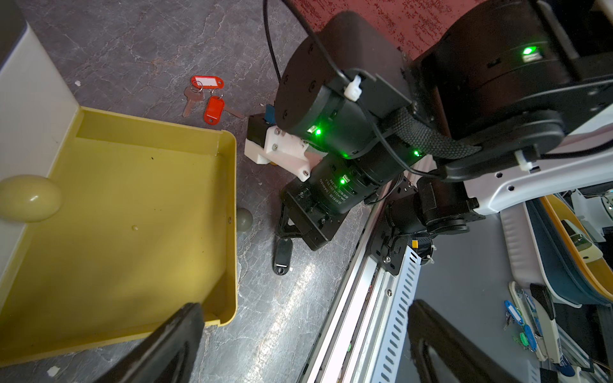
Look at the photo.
How far is the key at (194, 94) laterally from where the fingertips are? [inches] A rough figure will do. left: 6
how far ahead of the gripper tips is the key at (194, 94) along its axis
[inches] A rough figure will do. 11
